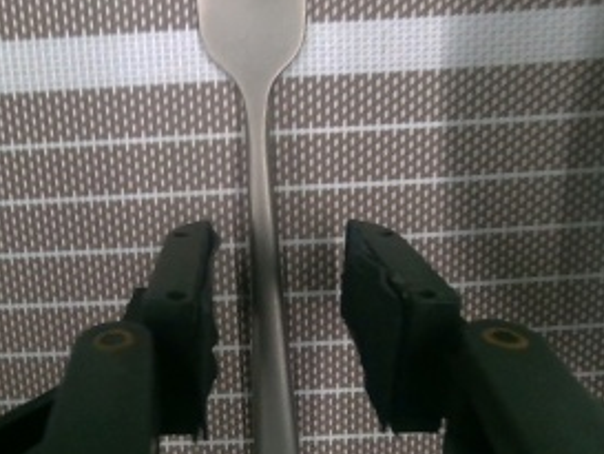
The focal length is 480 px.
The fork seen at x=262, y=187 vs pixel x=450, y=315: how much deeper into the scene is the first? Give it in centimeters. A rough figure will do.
4 cm
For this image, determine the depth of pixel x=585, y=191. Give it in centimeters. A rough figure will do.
12 cm
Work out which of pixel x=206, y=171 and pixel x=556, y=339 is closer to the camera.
pixel x=206, y=171
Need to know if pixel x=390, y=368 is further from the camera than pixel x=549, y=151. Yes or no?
no
